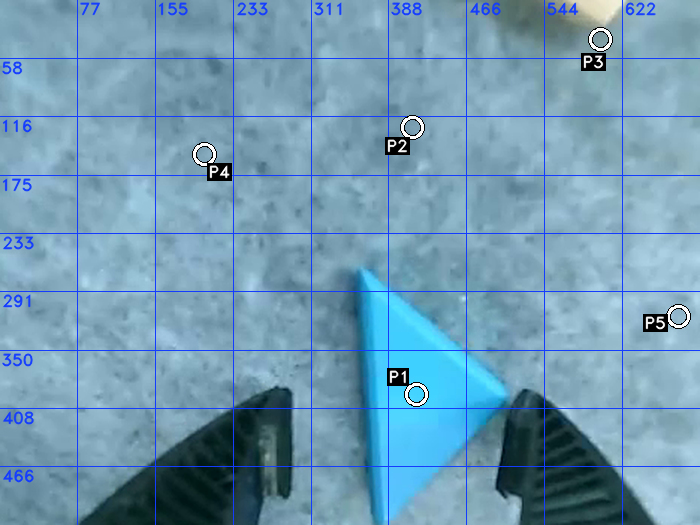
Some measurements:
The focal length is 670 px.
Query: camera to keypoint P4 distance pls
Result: Around 4.4 inches
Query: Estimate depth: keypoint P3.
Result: Around 4.3 inches
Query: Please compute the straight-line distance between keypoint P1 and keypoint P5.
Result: Around 1.9 inches
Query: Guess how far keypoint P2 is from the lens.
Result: Around 4.4 inches
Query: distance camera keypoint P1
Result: Around 4.6 inches
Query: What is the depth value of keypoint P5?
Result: Around 4.7 inches
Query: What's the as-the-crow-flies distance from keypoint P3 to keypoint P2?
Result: Around 1.3 inches
